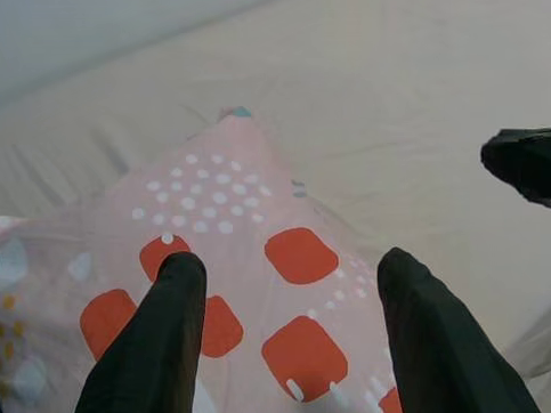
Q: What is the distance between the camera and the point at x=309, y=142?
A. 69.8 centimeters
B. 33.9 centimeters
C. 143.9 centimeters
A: A
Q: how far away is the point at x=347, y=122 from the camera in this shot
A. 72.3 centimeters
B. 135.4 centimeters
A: A
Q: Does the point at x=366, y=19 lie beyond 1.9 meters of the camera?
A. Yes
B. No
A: B
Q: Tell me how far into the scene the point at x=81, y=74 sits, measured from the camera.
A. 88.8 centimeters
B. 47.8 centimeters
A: A
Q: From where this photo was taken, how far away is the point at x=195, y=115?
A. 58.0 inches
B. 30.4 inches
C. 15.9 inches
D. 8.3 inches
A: B
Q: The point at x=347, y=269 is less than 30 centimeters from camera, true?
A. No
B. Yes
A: A
